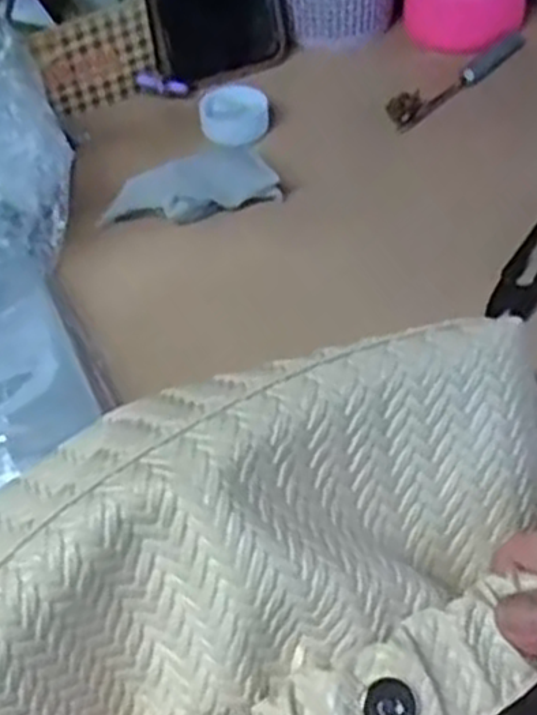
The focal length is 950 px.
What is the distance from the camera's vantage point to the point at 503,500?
36.2 cm

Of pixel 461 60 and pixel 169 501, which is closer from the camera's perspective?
pixel 169 501

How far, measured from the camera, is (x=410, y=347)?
348 mm

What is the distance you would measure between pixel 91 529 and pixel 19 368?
188 millimetres

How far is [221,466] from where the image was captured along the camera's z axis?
0.298m

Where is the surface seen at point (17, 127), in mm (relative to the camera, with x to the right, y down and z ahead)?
(-127, -116, 479)

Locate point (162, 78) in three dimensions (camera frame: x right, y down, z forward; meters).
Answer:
(-0.067, -0.176, 0.607)

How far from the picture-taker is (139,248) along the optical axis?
1.751 ft

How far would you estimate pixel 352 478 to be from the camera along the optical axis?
0.339 meters

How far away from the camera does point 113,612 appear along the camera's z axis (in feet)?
0.985

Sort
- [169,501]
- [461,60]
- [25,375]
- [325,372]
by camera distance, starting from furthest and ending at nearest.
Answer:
[461,60] → [25,375] → [325,372] → [169,501]

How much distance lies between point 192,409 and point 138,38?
365 millimetres

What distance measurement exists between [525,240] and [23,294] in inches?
10.27

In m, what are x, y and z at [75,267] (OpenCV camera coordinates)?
(-0.106, -0.049, 0.522)

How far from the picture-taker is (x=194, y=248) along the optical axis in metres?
0.536

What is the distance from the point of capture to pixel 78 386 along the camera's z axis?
0.450 meters

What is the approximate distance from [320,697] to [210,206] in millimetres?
307

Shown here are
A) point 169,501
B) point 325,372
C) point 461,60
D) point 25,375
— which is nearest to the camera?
point 169,501

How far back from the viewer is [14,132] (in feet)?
1.574

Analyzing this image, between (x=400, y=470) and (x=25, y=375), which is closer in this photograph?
(x=400, y=470)

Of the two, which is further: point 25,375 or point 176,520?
point 25,375

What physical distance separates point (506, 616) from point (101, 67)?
433 mm

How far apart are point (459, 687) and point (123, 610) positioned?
113 mm
